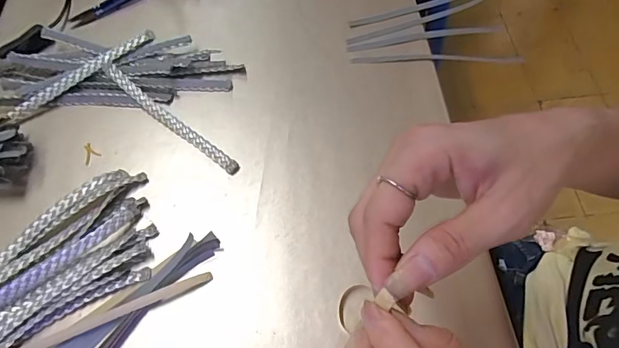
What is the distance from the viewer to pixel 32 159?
0.442 metres

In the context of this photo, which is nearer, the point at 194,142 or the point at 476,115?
the point at 194,142

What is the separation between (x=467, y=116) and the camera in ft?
4.407

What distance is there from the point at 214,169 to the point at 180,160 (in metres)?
0.038

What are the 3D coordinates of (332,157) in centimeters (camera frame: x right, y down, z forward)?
(2.2, -1.6, 42.0)

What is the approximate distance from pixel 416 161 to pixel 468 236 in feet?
0.129

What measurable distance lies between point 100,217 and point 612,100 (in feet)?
4.856

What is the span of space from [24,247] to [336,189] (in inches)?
11.41

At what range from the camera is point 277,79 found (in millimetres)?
475

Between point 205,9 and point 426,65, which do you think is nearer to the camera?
point 426,65

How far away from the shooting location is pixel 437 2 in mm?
512

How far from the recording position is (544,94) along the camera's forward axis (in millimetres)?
1337

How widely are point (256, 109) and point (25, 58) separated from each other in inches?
10.54

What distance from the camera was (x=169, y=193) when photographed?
1.349ft

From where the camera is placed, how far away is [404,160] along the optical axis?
0.623ft

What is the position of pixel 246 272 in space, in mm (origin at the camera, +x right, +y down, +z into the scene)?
(-55, 87, 369)

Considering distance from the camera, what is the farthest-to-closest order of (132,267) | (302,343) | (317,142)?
1. (317,142)
2. (132,267)
3. (302,343)

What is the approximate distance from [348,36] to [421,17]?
0.090 meters

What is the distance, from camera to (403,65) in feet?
1.545

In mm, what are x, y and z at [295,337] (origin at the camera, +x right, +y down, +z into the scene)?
(-11, 132, 337)

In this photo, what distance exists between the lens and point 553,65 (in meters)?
1.383

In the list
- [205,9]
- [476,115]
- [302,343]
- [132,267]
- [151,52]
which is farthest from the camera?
[476,115]

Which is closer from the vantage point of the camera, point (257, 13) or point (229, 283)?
point (229, 283)
